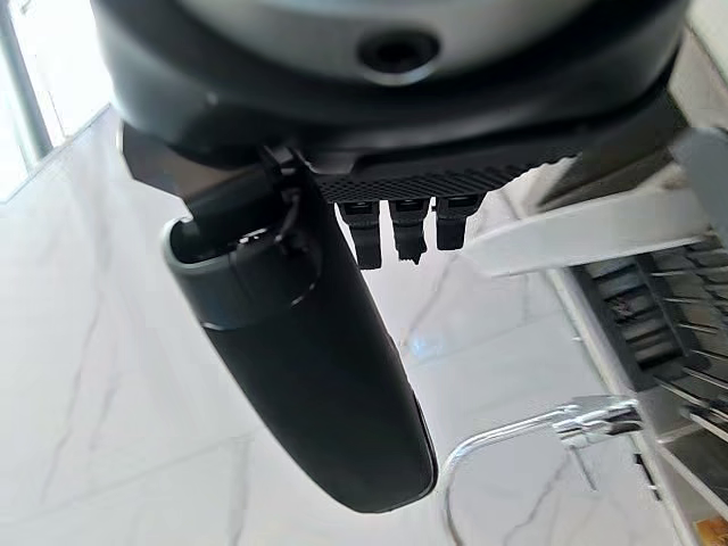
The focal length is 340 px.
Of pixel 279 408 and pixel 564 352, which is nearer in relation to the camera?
pixel 279 408

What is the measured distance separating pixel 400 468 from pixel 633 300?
417mm

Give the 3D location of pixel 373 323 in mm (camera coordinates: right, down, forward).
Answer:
(2, 8, 72)

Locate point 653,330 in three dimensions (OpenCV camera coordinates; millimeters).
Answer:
(315, 48, 373)

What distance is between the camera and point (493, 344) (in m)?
0.564

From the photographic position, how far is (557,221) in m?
0.214

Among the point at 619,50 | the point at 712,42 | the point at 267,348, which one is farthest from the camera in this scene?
the point at 712,42

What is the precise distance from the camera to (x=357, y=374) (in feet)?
0.229

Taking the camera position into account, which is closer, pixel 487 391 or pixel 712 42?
pixel 712 42

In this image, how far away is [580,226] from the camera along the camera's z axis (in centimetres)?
21.1

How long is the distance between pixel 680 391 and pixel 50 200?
1234 millimetres

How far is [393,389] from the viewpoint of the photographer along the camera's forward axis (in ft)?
0.246

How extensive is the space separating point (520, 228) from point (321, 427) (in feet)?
0.659

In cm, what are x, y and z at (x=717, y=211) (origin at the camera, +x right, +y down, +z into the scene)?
(13.4, -2.8, 12.8)

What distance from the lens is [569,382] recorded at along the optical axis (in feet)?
1.747

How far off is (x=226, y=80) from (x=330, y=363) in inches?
1.93

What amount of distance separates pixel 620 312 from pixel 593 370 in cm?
18.0

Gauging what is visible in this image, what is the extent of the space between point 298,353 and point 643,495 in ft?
2.240

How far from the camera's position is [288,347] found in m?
0.065

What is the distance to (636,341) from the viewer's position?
1.245 feet

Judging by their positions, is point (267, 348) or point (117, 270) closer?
point (267, 348)

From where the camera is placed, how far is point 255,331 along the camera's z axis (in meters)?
0.062

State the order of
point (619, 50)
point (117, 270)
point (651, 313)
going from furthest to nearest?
point (117, 270), point (651, 313), point (619, 50)
